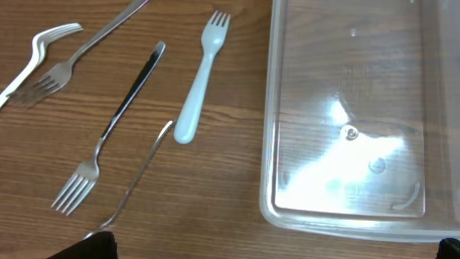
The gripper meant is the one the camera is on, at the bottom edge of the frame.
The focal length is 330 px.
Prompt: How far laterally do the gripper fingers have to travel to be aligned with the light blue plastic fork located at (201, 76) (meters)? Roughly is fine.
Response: 0.08 left

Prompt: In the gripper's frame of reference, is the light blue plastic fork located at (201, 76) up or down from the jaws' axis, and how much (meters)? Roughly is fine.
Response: 0.03 down

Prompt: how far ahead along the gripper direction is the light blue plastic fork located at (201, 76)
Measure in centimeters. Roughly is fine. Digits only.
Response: 28

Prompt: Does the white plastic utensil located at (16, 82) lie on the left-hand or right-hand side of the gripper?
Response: left

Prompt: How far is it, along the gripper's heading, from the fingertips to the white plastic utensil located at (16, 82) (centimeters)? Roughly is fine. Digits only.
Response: 27

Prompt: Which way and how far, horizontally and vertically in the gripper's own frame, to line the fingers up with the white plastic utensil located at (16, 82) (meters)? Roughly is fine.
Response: 0.28 left, then 0.03 down

